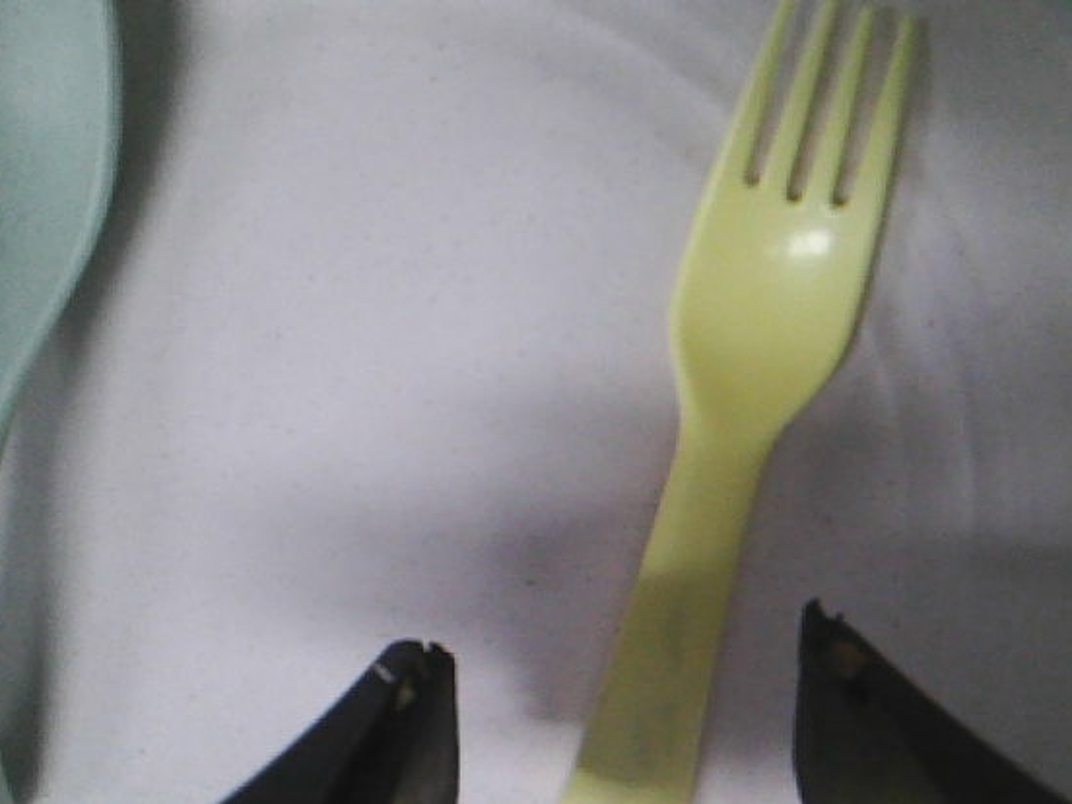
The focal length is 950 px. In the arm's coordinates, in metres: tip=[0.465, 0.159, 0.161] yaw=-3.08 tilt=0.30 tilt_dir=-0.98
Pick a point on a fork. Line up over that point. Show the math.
Fork: at (773, 276)
Going straight down, the gripper lands at: (650, 643)
Error right in the picture ≈ 0.018 m
Error up in the picture ≈ 0.052 m
Picture right, in the arm's axes = (cos(yaw), sin(yaw)) = (cos(-3.08), sin(-3.08)) = (-0.998, -0.062)
Picture up, in the arm's axes = (-sin(yaw), cos(yaw)) = (0.062, -0.998)
Move = error right × picture right + error up × picture up = 0.018 × (-0.998, -0.062) + 0.052 × (0.062, -0.998) = (-0.015, -0.053) m
New position = tip + move = (0.465, 0.159) + (-0.015, -0.053) = (0.450, 0.106) m
Length of the move = √((-0.015)² + (-0.053)²) = 0.055 m
Lined up to begin with (within 0.02 m)? 0.055 ≥ 0.02, so no
